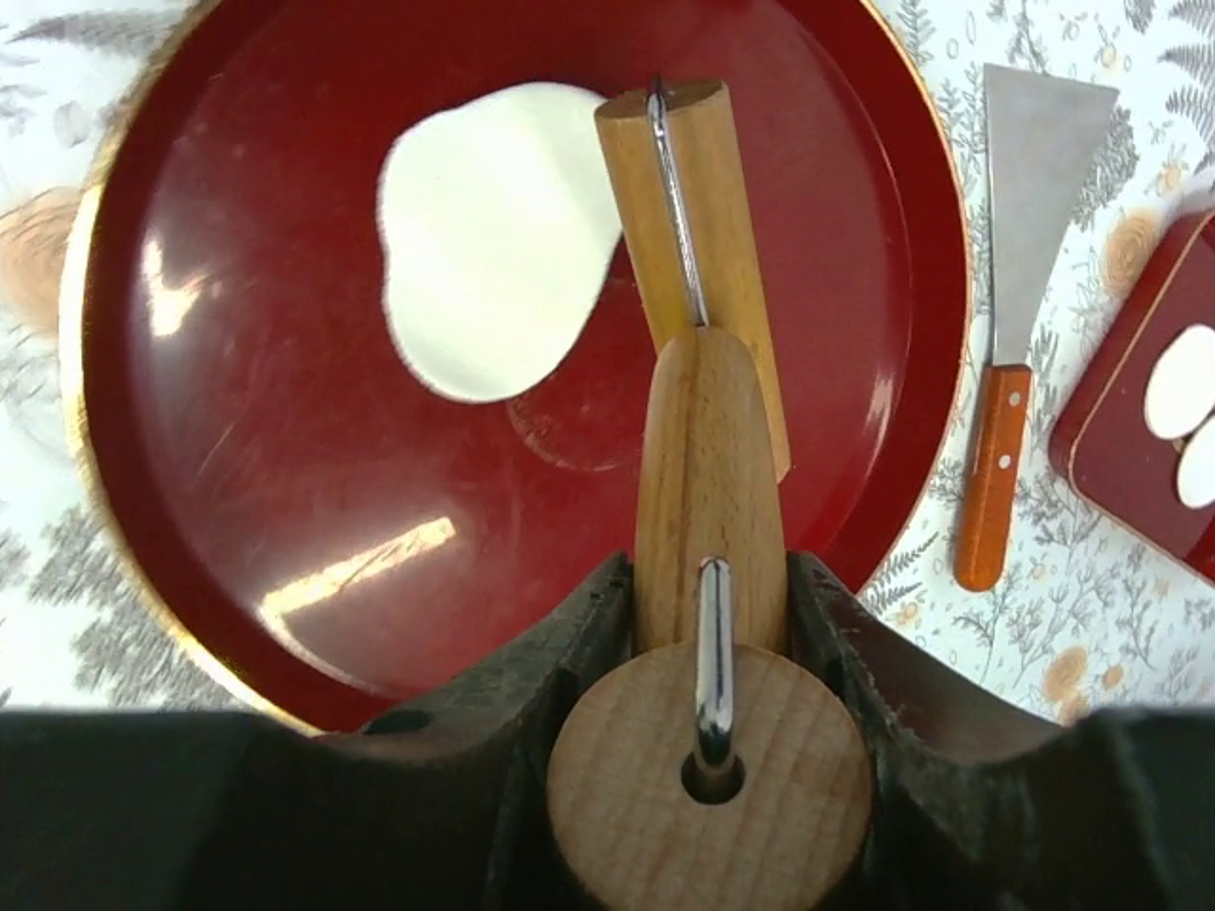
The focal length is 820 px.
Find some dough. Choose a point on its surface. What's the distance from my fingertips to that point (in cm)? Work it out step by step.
Where the fingertips would meet: pixel (711, 566), depth ≈ 14.9 cm
Dough: pixel (498, 213), depth ≈ 25.8 cm
Forward = object depth − fingertip depth = 25.8 − 14.9 = 10.9 cm
Right of the fingertips ≈ -6.8 cm
Down from the fingertips ≈ -9.7 cm
Total distance = √(forward² + right² + down²) = √(10.9² + (-6.8)² + (-9.7)²) = 16.1 cm
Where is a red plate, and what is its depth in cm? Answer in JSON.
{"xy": [363, 522], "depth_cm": 27.4}
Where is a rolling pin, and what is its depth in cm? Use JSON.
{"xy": [710, 798], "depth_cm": 8.1}
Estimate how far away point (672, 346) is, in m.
0.160
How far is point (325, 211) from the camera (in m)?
0.238
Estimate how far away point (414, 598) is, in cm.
29.1
